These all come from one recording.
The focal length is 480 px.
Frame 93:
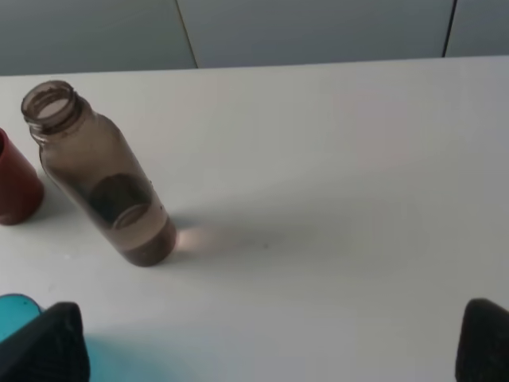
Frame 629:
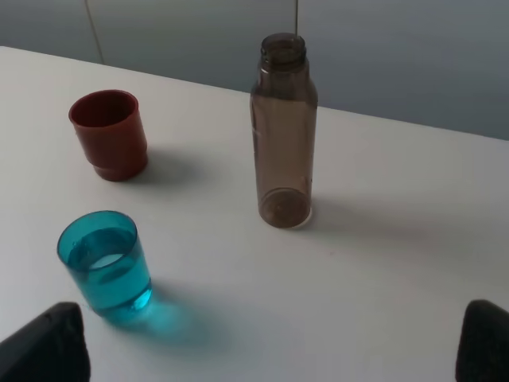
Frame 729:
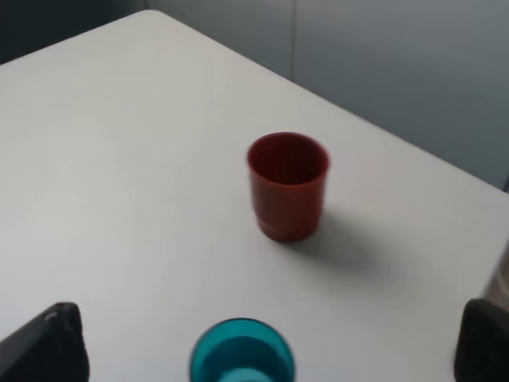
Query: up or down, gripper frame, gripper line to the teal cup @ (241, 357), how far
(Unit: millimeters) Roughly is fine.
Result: down 180
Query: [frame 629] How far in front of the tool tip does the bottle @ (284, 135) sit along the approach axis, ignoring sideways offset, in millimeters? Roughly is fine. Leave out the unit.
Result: 345
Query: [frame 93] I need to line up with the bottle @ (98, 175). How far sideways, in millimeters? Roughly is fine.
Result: left 118
